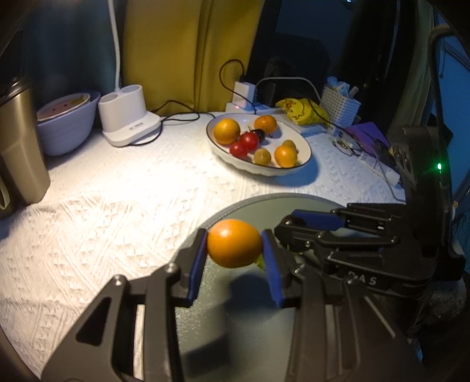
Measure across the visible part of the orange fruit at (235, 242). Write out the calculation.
True span ≈ 3.2 cm
Endpoints: (235, 219), (235, 268)
Apparent span = 268 - 219 = 49 px
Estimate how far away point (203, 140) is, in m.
0.298
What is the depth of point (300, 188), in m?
0.247
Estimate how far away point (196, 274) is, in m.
0.079
